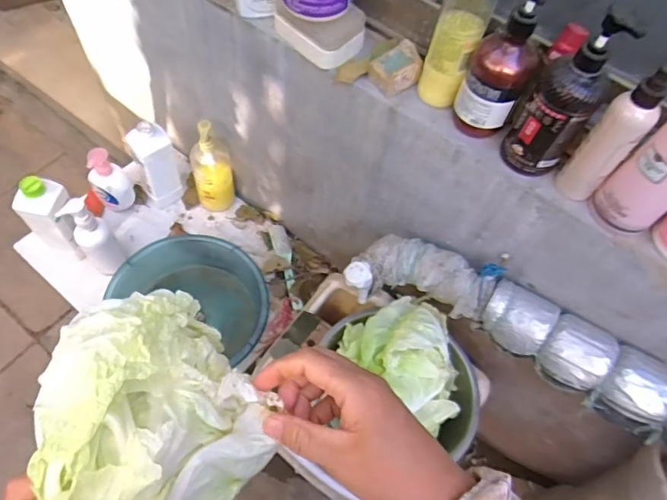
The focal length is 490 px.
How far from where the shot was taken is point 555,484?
3.897 ft

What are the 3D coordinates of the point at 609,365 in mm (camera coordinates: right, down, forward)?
(366, 154, 674)

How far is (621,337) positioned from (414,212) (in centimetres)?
34.6

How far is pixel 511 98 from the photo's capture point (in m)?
0.61

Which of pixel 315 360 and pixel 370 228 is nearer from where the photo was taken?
pixel 315 360

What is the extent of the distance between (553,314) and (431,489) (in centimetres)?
48.8

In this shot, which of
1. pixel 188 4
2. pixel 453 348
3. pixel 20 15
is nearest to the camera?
pixel 188 4

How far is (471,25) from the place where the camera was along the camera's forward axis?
0.58 m

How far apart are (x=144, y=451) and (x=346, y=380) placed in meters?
0.13

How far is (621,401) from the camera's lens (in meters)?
0.67

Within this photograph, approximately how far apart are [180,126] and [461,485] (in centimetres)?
104.2

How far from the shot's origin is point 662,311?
0.64 meters

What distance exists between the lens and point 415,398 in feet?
2.78

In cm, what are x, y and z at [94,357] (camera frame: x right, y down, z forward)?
(-14.7, 6.6, 29.6)

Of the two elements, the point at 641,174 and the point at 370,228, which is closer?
the point at 641,174

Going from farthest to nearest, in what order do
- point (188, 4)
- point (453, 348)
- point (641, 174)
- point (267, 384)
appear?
point (453, 348)
point (188, 4)
point (641, 174)
point (267, 384)

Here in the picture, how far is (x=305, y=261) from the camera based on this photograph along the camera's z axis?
3.720 ft

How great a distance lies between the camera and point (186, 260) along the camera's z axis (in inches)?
41.65

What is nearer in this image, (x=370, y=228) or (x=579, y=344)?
(x=579, y=344)

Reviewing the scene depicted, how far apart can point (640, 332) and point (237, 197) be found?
86.2 cm

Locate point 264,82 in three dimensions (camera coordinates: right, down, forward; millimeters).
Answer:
(-118, -284, 834)

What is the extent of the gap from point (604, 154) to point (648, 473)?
0.52m

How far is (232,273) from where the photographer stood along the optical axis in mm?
1043
